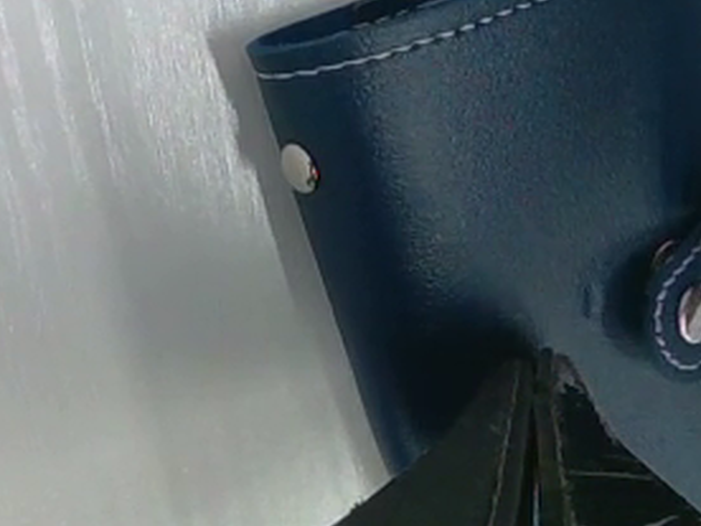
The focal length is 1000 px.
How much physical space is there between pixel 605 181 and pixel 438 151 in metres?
0.029

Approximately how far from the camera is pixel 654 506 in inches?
3.33

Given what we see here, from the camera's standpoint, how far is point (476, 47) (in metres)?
0.128

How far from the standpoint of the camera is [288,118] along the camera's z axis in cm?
12.8

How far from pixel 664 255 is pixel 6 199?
93 millimetres

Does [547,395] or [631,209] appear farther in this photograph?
[631,209]

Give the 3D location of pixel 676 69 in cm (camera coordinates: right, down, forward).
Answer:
(4.9, -2.9, 14.2)

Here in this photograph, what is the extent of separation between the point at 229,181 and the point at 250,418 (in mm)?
35

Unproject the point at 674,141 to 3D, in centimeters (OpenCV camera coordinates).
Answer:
(4.9, -1.9, 14.6)

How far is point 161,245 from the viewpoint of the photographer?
0.134 meters

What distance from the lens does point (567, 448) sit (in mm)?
102

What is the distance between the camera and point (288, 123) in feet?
0.423

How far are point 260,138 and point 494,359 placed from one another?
0.046m

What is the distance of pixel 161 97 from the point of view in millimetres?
128

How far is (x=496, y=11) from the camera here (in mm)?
128

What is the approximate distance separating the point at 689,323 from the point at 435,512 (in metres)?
0.083

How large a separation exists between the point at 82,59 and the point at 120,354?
0.124 ft

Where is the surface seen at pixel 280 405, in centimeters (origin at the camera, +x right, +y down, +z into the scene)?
(-1.0, 2.0, 14.7)

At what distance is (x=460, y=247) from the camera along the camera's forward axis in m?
0.137
